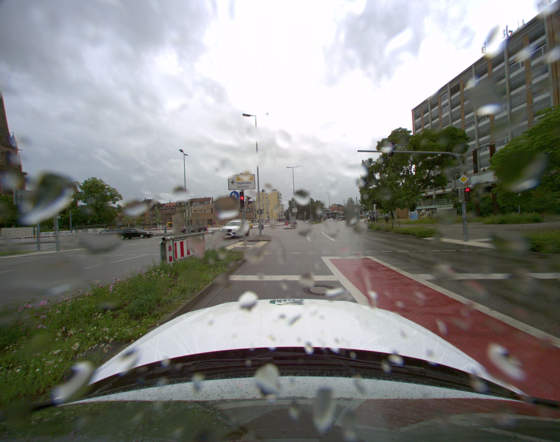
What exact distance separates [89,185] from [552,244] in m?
102

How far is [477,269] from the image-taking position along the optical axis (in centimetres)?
601

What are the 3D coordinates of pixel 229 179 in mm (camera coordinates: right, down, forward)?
(-3437, -2517, 13151)

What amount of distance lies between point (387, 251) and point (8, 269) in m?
15.5

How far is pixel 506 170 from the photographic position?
1290 cm

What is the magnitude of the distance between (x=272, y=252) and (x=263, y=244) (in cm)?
355

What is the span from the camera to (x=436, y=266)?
6509 mm

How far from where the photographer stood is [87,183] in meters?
73.3

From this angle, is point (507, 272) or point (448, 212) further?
point (448, 212)

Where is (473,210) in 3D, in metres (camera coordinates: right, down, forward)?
(32.88, -1.53, 36.33)

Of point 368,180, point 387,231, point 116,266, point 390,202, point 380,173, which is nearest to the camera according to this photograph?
point 116,266

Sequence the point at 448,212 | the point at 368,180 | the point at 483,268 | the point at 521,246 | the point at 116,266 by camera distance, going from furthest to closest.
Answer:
the point at 368,180 > the point at 448,212 > the point at 521,246 > the point at 116,266 > the point at 483,268

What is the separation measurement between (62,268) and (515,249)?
18.0 meters

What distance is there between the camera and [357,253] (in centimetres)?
946

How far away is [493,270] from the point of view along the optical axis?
572 centimetres

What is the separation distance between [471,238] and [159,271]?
16.6m

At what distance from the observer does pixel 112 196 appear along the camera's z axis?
78967 millimetres

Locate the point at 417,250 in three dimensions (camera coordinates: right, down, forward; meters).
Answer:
(6.30, 1.42, 9.86)

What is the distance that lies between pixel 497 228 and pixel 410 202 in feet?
79.2

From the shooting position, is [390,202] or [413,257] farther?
[390,202]

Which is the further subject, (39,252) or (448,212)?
(448,212)

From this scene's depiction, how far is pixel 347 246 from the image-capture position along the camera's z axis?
39.7 feet

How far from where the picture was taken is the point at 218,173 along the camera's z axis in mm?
12860
